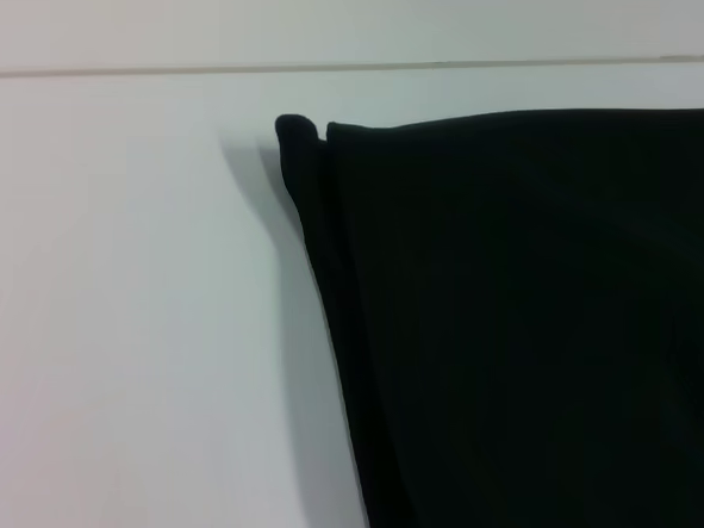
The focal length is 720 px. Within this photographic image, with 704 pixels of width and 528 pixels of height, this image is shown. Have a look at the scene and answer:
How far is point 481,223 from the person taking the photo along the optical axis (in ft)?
0.923

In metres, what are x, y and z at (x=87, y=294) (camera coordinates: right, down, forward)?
(-0.085, 0.010, 0.233)

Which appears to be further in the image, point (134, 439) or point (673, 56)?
point (673, 56)

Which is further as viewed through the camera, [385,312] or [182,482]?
[385,312]

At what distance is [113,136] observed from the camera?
10.76 inches

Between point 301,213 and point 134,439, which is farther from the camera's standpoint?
point 301,213

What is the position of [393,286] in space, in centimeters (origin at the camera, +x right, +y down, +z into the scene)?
(1.5, 0.8, 25.3)

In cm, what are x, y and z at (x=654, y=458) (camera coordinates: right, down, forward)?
(10.0, 6.4, 24.2)

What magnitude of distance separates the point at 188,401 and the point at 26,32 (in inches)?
6.75

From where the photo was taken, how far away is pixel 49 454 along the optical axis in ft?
0.661

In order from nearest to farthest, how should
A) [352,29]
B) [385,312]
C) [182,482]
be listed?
[182,482] < [385,312] < [352,29]

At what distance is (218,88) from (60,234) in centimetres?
9.5

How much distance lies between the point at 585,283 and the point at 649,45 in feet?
0.645

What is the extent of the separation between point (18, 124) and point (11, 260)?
0.060 metres

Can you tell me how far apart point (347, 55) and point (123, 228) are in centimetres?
14.1

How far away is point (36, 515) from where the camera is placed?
192 mm

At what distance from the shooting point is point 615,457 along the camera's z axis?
0.239 meters

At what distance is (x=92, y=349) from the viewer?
0.730ft

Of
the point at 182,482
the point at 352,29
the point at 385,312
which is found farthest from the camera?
the point at 352,29

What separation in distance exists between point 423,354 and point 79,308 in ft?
0.365

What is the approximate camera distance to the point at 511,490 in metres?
0.224

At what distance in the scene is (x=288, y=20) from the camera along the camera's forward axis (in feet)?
1.108

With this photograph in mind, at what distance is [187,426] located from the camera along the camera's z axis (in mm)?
216
